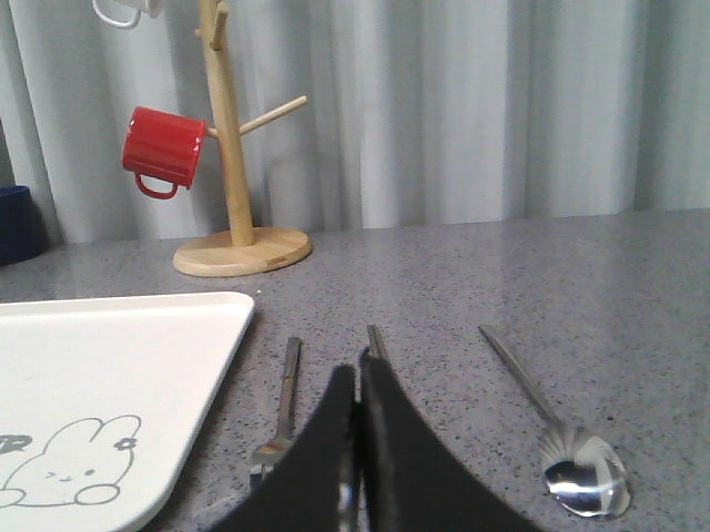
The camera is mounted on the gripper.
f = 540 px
Pick the spoon at pixel (582, 470) as your reference: is the tray at pixel (109, 381) to the left or to the right in the frame?
Answer:
left
Tell me whether the spoon at pixel (582, 470) needs to go down or up in the image to reach the tray at pixel (109, 381).
Answer:
up
Is the spoon at pixel (582, 470) at a smaller or larger distance from the camera than the tray at pixel (109, 381)? Say closer or farther.
Answer:
closer
